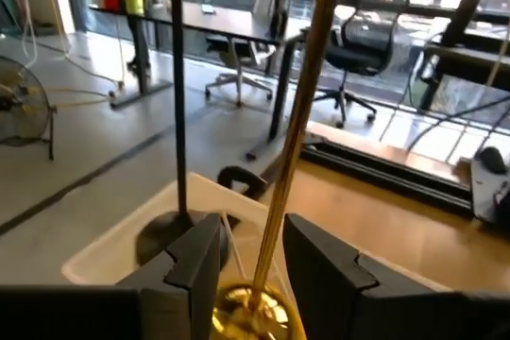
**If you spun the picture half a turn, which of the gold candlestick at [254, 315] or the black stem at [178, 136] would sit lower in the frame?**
the black stem

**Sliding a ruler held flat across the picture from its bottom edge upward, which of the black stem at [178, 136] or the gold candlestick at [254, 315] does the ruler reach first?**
the gold candlestick

